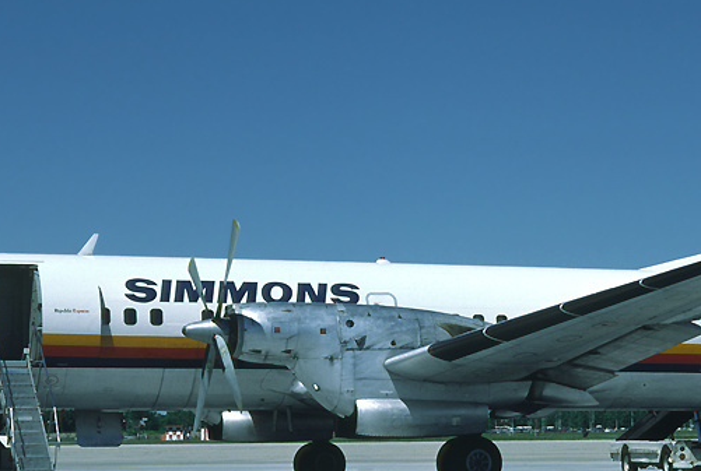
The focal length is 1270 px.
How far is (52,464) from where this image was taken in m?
23.9

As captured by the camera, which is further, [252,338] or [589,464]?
[589,464]

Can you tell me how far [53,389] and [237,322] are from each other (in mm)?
4045

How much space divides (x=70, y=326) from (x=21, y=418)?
215cm

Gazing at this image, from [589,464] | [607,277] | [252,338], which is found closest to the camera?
[252,338]

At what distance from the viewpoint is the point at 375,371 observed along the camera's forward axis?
24.6m

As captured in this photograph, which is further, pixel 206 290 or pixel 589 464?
pixel 589 464

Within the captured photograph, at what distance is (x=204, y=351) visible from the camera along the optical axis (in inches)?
1009

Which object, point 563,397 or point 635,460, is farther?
point 635,460

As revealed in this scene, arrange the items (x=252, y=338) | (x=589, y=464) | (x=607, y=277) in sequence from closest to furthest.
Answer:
(x=252, y=338) → (x=607, y=277) → (x=589, y=464)

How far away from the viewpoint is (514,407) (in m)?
25.5

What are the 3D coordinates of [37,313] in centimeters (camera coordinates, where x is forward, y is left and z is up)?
(2508, 606, -153)

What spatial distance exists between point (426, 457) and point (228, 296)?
95.8 feet

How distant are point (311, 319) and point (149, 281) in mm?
3643

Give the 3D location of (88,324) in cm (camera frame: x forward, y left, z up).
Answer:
(2527, 511, -177)

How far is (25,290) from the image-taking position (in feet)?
83.4

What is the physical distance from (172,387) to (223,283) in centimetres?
235

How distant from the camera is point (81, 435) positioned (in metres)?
26.3

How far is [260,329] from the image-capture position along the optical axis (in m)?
24.3

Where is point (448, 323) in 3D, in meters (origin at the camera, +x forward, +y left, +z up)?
(25.59, -1.98, -1.78)

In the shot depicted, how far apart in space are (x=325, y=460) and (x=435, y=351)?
5.07 metres

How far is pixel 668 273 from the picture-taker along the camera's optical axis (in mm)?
21122

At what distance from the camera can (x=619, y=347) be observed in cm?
2432
